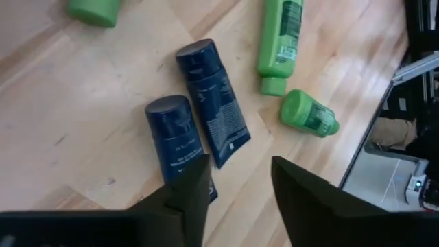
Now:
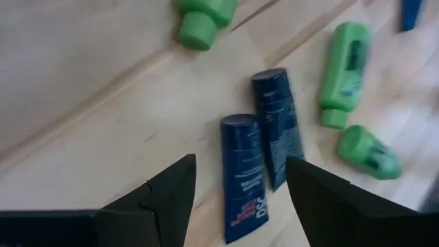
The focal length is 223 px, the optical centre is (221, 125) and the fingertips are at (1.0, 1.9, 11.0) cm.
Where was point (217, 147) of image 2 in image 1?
[148, 135]
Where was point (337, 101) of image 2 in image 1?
[274, 68]
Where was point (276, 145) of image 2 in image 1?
[213, 123]
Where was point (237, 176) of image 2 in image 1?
[173, 165]
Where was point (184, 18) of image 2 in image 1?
out of view
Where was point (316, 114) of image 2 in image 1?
[255, 83]
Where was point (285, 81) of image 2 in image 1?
[214, 55]
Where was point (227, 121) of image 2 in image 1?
[152, 108]
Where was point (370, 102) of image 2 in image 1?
[307, 64]
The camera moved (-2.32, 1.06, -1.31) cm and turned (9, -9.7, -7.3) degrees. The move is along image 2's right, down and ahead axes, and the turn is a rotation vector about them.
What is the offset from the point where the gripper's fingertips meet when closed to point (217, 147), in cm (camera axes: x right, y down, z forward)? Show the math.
Match in image 1: (148, 135)
Lens distortion: small
Corrected for the turn = (148, 135) rotated by (-9, 9.7, 7.3) degrees = (184, 163)
Shift in x = 184 - 217 = -33 px
Pixels from centre = 184 - 221 = -37 px
Depth = (focal length * move right - pixels from centre * move ahead) / shift = (223 * (-2.32) - (-37) * (-1.31)) / (-33) = (-517.36 - 48.47) / (-33) = -565.83 / (-33) = 17.1 cm
Right of the camera = (x - centre x) * depth / focal length = (217 - 221) * 17.1 / 223 = -0.3 cm
Down from the camera = (y - centre y) * depth / focal length = (147 - 125) * 17.1 / 223 = 1.7 cm
From the fingertips = (right, down, depth) - fingertips = (-0.3, 1.7, 17.1) - (1.0, 1.9, 11.0) = (-1.3, -0.2, 6.1) cm
Would closing now pinch that exact spot? no
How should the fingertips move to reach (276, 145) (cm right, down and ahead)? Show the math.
Match in image 1: (213, 123)
Lens distortion: small
Corrected for the turn = (213, 123) rotated by (-9, 9.7, 7.3) degrees = (249, 160)
Shift in x = 249 - 276 = -27 px
Pixels from centre = 249 - 221 = 28 px
Depth = (focal length * move right - pixels from centre * move ahead) / shift = (223 * (-2.32) - 28 * (-1.31)) / (-27) = (-517.36 - (-36.68)) / (-27) = -480.68 / (-27) = 17.8 cm
Right of the camera = (x - centre x) * depth / focal length = (276 - 221) * 17.8 / 223 = 4.4 cm
Down from the camera = (y - centre y) * depth / focal length = (145 - 125) * 17.8 / 223 = 1.6 cm
From the fingertips = (right, down, depth) - fingertips = (4.4, 1.6, 17.8) - (1.0, 1.9, 11.0) = (3.4, -0.3, 6.8) cm
Would closing now pinch that exact spot? no
